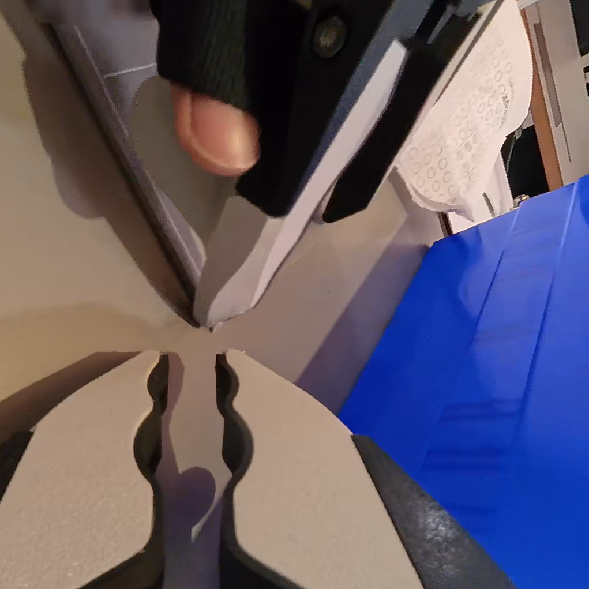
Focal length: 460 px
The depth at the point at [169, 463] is 139 mm.
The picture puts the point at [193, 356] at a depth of 159 mm.
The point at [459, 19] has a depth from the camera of 163 mm.
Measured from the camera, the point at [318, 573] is 64 mm away.
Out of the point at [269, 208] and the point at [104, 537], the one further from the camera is the point at [269, 208].
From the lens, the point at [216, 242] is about 133 mm away.
